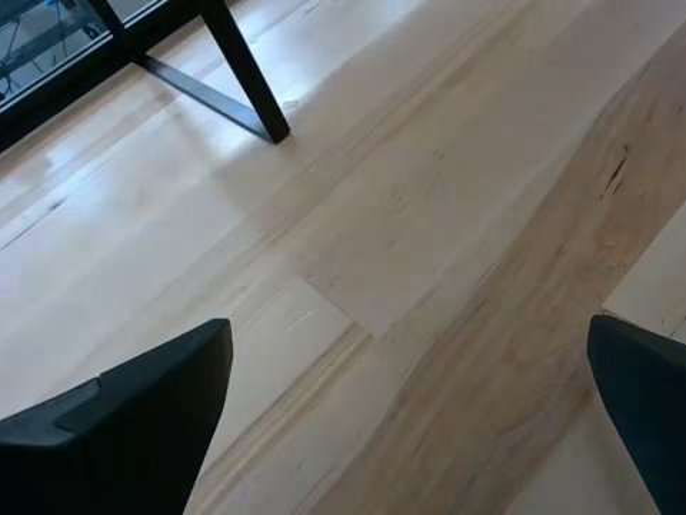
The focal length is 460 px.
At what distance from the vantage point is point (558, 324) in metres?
0.129

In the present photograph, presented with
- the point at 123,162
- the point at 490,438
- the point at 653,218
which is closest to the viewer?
the point at 490,438

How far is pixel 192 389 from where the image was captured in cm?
8.8

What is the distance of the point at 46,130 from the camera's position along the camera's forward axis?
335 mm

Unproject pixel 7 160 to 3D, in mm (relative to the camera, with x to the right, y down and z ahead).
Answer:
(-228, -66, 326)

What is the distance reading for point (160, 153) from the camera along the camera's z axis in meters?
0.261

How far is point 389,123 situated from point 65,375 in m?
0.169

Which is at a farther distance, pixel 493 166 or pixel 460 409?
pixel 493 166

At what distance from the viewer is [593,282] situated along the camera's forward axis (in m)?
0.133

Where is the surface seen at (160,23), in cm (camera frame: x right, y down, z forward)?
(-13.9, -17.9, 36.0)

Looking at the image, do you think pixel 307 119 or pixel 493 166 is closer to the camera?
pixel 493 166

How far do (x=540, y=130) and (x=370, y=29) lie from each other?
0.136 m

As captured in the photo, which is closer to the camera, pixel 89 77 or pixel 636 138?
pixel 636 138

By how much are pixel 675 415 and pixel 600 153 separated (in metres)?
0.110

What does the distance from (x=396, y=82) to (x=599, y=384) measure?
173 mm

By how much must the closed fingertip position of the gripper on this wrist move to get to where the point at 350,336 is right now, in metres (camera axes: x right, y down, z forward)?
(-0.013, 0.006, 0.042)

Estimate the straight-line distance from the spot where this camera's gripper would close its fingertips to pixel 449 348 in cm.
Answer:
3.2

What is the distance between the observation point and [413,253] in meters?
0.161

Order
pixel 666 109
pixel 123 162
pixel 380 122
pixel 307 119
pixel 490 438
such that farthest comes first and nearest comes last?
pixel 123 162 > pixel 307 119 > pixel 380 122 > pixel 666 109 > pixel 490 438

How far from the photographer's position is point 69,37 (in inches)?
14.01

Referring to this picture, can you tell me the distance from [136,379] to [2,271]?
22.1 cm

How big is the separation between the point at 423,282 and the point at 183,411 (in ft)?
0.296

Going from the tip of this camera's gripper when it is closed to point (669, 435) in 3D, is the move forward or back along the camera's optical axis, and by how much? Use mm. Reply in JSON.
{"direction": "back", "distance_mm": 31}

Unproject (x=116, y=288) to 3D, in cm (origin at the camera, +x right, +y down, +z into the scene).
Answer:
(-9.8, 1.3, 20.5)

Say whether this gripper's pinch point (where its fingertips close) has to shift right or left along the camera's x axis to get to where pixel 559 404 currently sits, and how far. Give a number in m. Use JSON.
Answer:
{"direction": "right", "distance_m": 0.040}

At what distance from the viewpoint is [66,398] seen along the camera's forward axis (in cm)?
7.1

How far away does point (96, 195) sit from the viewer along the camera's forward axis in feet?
0.847
